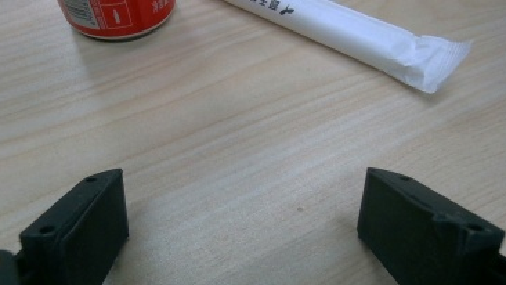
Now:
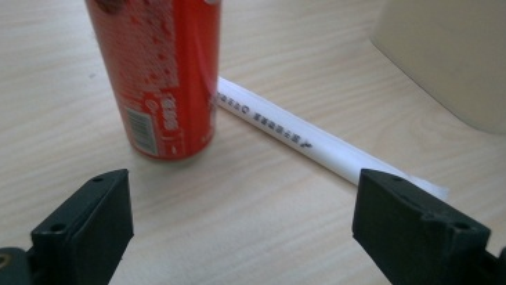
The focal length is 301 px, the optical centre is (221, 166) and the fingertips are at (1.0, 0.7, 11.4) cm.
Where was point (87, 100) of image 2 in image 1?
out of view
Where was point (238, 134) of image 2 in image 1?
[204, 12]
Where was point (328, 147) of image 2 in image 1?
[314, 10]
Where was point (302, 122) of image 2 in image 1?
out of view
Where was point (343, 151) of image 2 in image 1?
[335, 14]
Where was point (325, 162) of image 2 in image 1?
[312, 31]
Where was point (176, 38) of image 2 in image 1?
out of view
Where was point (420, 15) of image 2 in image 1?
out of view
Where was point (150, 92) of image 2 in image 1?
out of view
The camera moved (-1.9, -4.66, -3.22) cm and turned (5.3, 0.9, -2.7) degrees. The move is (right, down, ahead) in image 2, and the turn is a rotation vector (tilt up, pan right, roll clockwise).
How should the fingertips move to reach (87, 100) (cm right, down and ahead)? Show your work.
In image 1: out of view, so can't triangulate
Estimated depth ~ 20.9 cm
Right of the camera = (x - centre x) * depth / focal length = (87 - 221) * 20.9 / 301 = -9.3 cm
Down from the camera = (y - centre y) * depth / focal length = (100 - 166) * 20.9 / 301 = -4.6 cm
Offset = (right, down, depth) - fingertips = (-9.3, -4.6, 20.9) - (1.0, 0.7, 11.4) = (-10.3, -5.3, 9.5) cm
If I closed now, would that point be between the fingertips? no
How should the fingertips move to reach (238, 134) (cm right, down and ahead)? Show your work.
In image 1: (204, 12)
Lens distortion: small
Without the rotation = (204, 12) rotated by (-5.3, -0.9, 2.7) degrees = (206, 45)
Shift in y = 45 - 134 = -89 px
Pixels from centre = 45 - 166 = -121 px
Depth = (focal length * move down - pixels from centre * move ahead) / shift = (301 * (-4.66) - (-121) * (-3.22)) / (-89) = (-1402.66 - 389.62) / (-89) = -1792.28 / (-89) = 20.1 cm
Right of the camera = (x - centre x) * depth / focal length = (238 - 221) * 20.1 / 301 = 1.1 cm
Down from the camera = (y - centre y) * depth / focal length = (134 - 166) * 20.1 / 301 = -2.1 cm
Offset = (right, down, depth) - fingertips = (1.1, -2.1, 20.1) - (1.0, 0.7, 11.4) = (0.1, -2.8, 8.7) cm
If I closed now, would that point be between the fingertips? no
